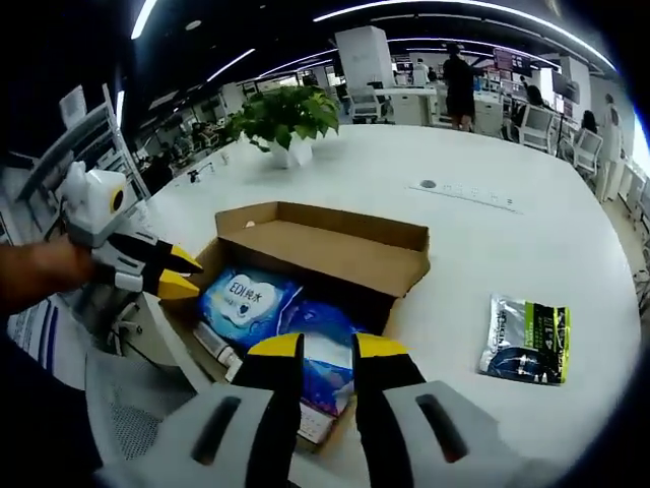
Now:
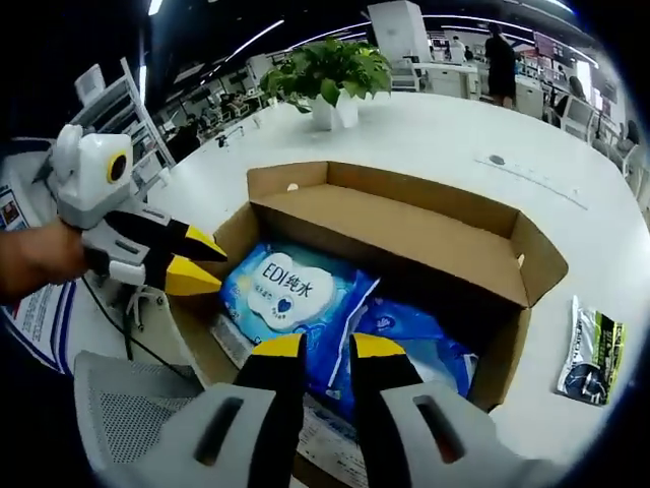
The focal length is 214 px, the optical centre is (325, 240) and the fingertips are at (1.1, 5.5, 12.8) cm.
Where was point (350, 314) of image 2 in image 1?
[282, 310]
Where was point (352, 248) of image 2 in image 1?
[292, 269]
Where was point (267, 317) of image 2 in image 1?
[233, 318]
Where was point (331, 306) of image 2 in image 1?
[274, 307]
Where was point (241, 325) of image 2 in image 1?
[215, 328]
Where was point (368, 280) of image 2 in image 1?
[295, 287]
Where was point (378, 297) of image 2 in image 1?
[304, 299]
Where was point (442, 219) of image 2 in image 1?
[365, 242]
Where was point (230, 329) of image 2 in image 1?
[208, 331]
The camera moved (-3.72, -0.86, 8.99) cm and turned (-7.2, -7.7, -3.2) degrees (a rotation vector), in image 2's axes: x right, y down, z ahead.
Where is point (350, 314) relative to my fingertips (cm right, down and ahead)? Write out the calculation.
Same point in image 1: (282, 310)
Lens distortion: too large to triangulate
Depth by eye: about 15.0 cm
Right of the camera: about 1.8 cm
Down from the camera: about 5.5 cm
From the fingertips = (right, down, depth) - fingertips = (1.8, 5.5, 15.0) - (1.1, 5.5, 12.8) = (0.7, 0.0, 2.2) cm
If I closed now, would that point be between the fingertips? no
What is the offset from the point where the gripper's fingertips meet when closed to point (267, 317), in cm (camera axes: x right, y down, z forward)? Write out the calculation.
Same point in image 1: (233, 318)
Lens distortion: too large to triangulate
Depth by eye: about 19.1 cm
Right of the camera: about -5.6 cm
Down from the camera: about 7.4 cm
From the fingertips = (right, down, depth) - fingertips = (-5.6, 7.4, 19.1) - (1.1, 5.5, 12.8) = (-6.7, 1.9, 6.3) cm
If I closed now, would that point be between the fingertips? no
